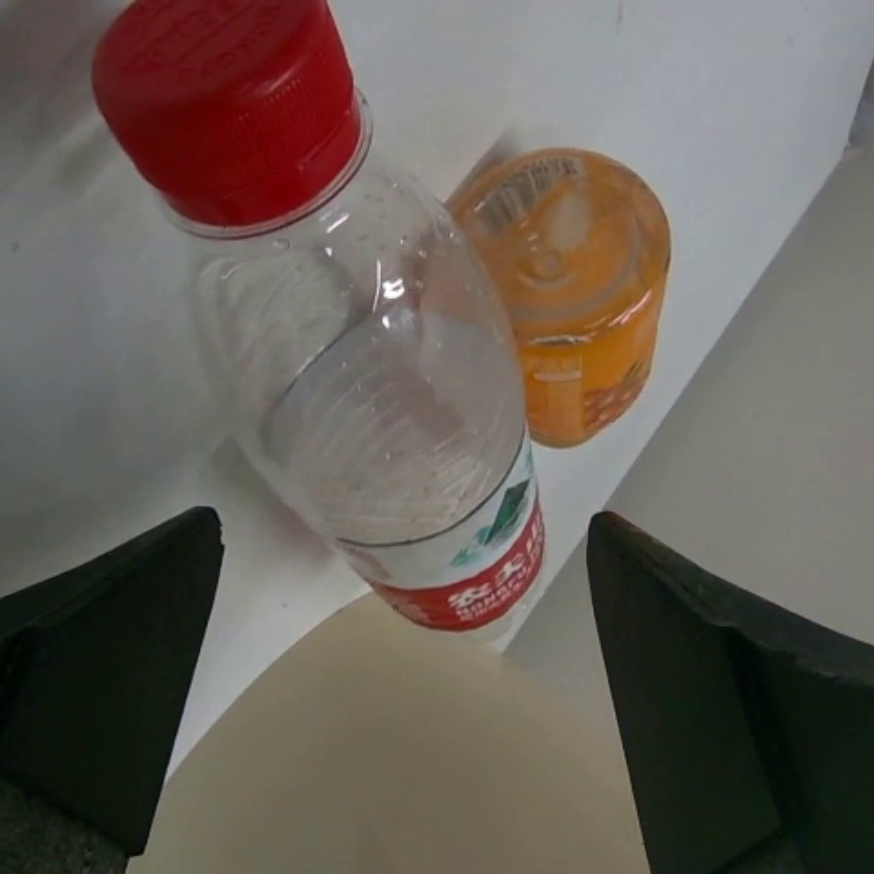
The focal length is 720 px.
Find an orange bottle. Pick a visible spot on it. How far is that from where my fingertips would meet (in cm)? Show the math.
Where the fingertips would meet: at (399, 523), depth: about 14.9 cm
Orange bottle: at (567, 292), depth: about 18.4 cm
Ahead = object depth - fingertip depth = 18.4 - 14.9 = 3.5 cm
Right of the fingertips: about 4.2 cm
Down from the fingertips: about -5.5 cm
Total distance = sqrt(ahead^2 + right^2 + down^2) = sqrt(3.5^2 + 4.2^2 + (-5.5)^2) = 7.8 cm
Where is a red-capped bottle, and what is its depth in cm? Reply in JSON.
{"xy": [366, 383], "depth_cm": 12.4}
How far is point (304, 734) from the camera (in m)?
0.261
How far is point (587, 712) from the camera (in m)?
0.599
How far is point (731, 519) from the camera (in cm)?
60.8
